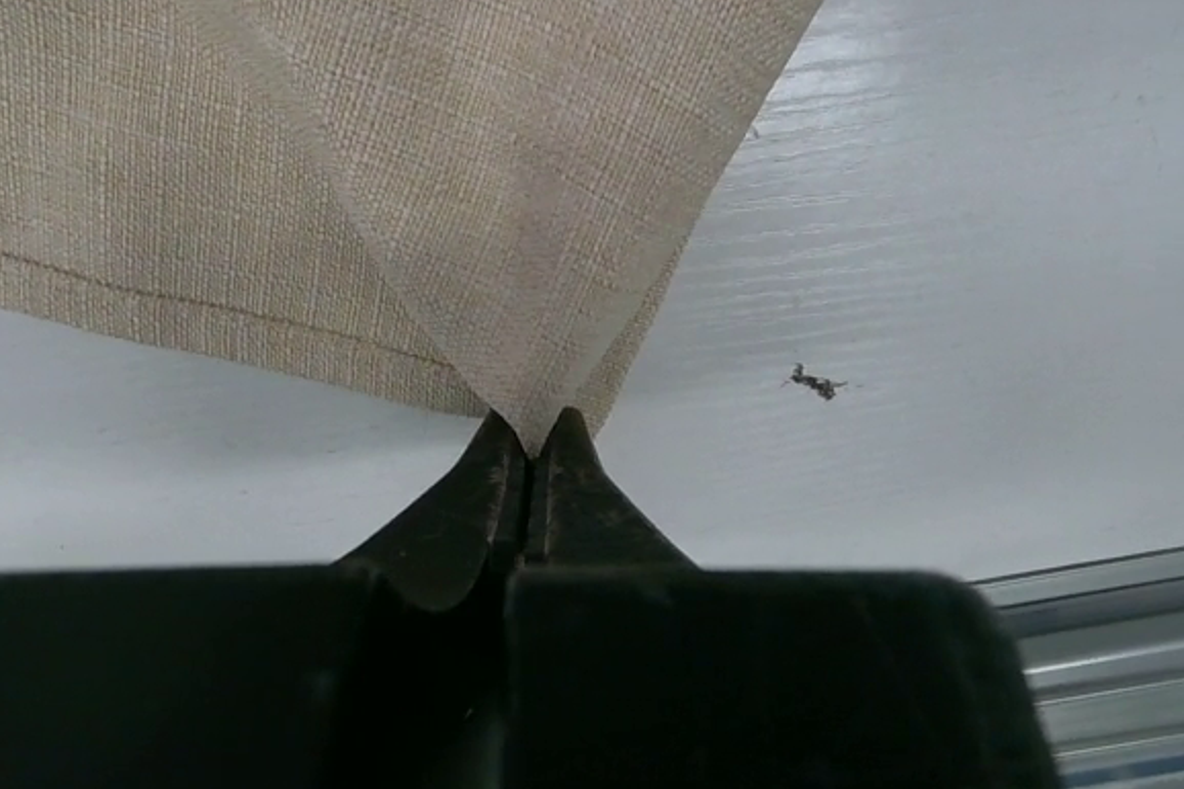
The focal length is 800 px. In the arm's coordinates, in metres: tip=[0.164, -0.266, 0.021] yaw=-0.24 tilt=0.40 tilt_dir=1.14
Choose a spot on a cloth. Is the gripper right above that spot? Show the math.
Cloth: pixel (375, 111)
Going straight down, the gripper lands at: (539, 420)
Gap right in the picture ≈ -0.024 m
Gap up in the picture ≈ 0.056 m
Picture right, in the arm's axes = (cos(yaw), sin(yaw)) = (cos(-0.24), sin(-0.24)) = (0.971, -0.238)
Picture up, in the arm's axes = (-sin(yaw), cos(yaw)) = (0.238, 0.971)
Move = gap right · picture right + gap up · picture up = -0.024 · (0.971, -0.238) + 0.056 · (0.238, 0.971) = (-0.010, 0.060) m
Target = tip + move = (0.164, -0.266) + (-0.010, 0.060) = (0.154, -0.206) m
Length of the move = √((-0.010)² + 0.060²) = 0.061 m
Lined up (within 0.02 m)? 0.061 ≥ 0.02, so no
